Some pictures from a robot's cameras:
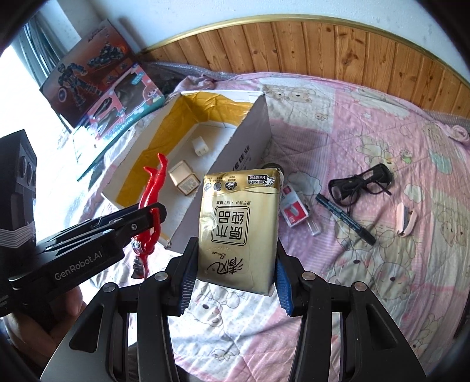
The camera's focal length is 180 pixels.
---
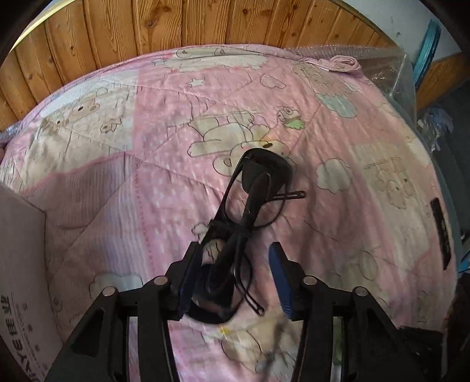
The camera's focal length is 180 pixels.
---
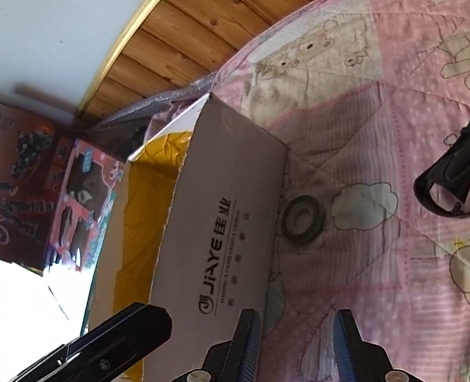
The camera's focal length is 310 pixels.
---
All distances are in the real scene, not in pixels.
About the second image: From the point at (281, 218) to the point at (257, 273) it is 55 millimeters.
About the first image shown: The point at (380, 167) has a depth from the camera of 262 millimeters.
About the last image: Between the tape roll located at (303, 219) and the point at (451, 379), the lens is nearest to the point at (451, 379).
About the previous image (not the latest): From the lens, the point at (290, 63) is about 320 millimeters away.
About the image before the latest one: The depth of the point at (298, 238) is 157 millimeters.
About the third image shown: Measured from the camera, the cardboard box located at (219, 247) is 281 millimeters away.
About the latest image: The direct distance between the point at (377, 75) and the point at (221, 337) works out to 314 millimeters.
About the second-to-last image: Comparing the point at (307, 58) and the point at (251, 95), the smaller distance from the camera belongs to the point at (251, 95).
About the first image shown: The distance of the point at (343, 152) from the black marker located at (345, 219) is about 154 millimeters.
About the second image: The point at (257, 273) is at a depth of 141 millimeters.
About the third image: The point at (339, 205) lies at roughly 279 millimeters from the camera.
